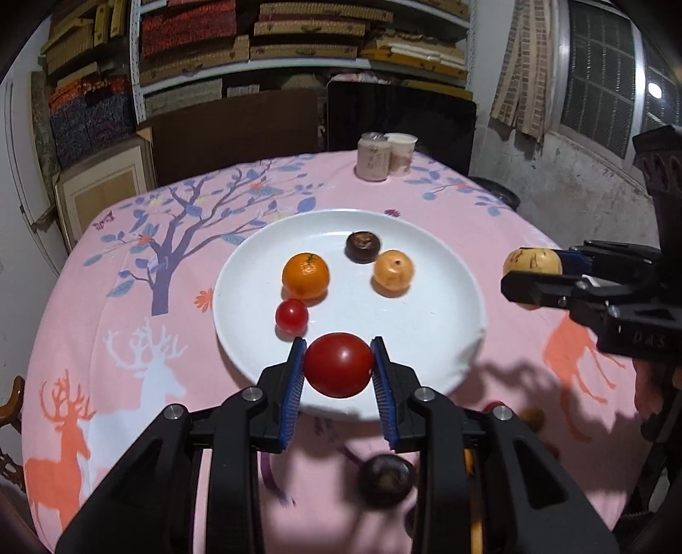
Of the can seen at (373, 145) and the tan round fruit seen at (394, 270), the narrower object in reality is the tan round fruit.
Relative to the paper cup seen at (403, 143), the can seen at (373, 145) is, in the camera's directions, 2.6 inches to the left, 0.9 inches down and 0.9 inches back.
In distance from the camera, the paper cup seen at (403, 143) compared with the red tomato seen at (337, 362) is farther.
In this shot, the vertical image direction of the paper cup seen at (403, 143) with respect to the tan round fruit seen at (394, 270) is up.
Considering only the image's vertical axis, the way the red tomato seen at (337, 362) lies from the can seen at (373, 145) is down.
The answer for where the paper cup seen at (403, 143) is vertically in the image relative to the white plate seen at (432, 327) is up.
